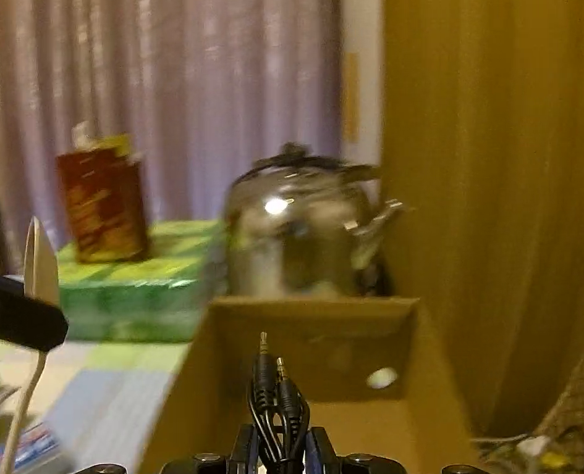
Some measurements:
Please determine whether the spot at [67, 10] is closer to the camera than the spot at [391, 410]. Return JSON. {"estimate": false}
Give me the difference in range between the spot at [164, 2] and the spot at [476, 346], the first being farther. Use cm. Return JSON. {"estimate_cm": 56}
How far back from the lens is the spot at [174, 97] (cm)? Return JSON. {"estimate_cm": 148}
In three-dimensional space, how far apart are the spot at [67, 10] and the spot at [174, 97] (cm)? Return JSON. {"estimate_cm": 52}
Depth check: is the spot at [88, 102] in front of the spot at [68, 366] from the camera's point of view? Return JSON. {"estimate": false}
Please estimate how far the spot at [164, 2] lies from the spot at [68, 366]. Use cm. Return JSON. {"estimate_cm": 127}
